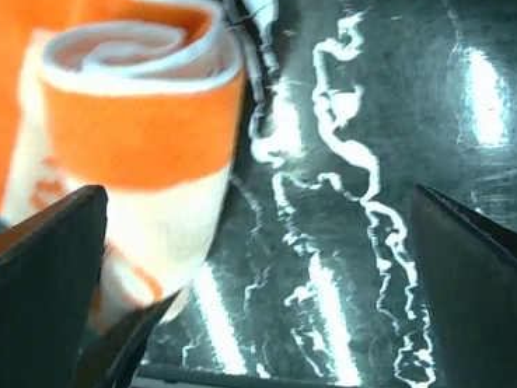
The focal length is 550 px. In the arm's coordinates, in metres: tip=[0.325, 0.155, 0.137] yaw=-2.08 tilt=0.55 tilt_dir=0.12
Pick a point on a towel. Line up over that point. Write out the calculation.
Towel: pixel (67, 76)
Going straight down, the gripper lands at: (348, 61)
Error right in the image: about -0.089 m
Error up in the image: about 0.012 m, after correcting for the viewing angle (in raw pixels, the point is below the landing spot)
Image right, in the arm's axes = (cos(yaw), sin(yaw)) = (cos(-2.08), sin(-2.08)) = (-0.487, -0.873)
Image up, in the arm's axes = (-sin(yaw), cos(yaw)) = (0.873, -0.487)
Move = error right * image right + error up * image up = -0.089 * (-0.487, -0.873) + 0.012 * (0.873, -0.487) = (0.054, 0.072) m
New position = tip + move = (0.325, 0.155) + (0.054, 0.072) = (0.379, 0.227) m
Length of the move = sqrt(0.054^2 + 0.072^2) = 0.090 m
Lined up already (within 0.02 m)? 0.090 >= 0.02, so no
